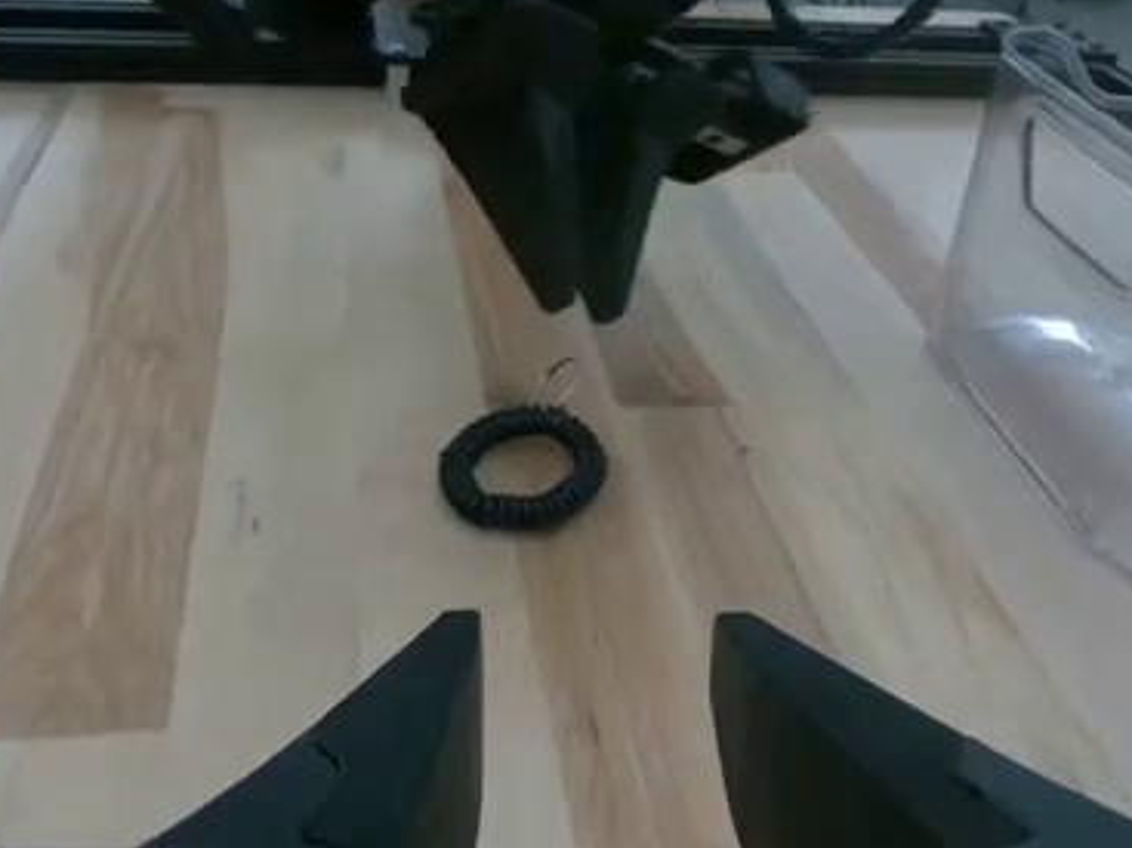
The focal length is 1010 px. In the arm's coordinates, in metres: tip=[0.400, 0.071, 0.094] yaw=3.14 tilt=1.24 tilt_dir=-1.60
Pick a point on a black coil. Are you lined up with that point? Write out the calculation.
Black coil: at (488, 510)
Spot straight below the gripper: below the picture
Offset right in the picture: about -0.007 m
Offset up in the picture: about 0.137 m
Picture right, in the arm's axes = (cos(yaw), sin(yaw)) = (cos(3.14), sin(3.14)) = (-1.000, 0.002)
Picture up, in the arm's axes = (-sin(yaw), cos(yaw)) = (-0.002, -1.000)
Move = offset right * picture right + offset up * picture up = -0.007 * (-1.000, 0.002) + 0.137 * (-0.002, -1.000) = (0.007, -0.137) m
Target = tip + move = (0.400, 0.071) + (0.007, -0.137) = (0.407, -0.066) m
Distance to move = sqrt(0.007^2 + (-0.137)^2) = 0.137 m
Lined up (within 0.02 m)? 0.137 >= 0.02, so no
